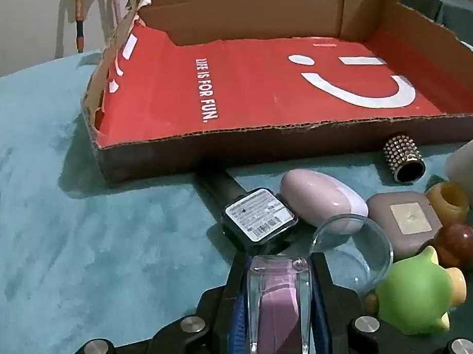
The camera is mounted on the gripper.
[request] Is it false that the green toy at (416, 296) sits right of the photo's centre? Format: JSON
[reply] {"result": "no"}
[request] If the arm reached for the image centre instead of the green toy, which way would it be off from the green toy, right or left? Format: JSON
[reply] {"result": "left"}
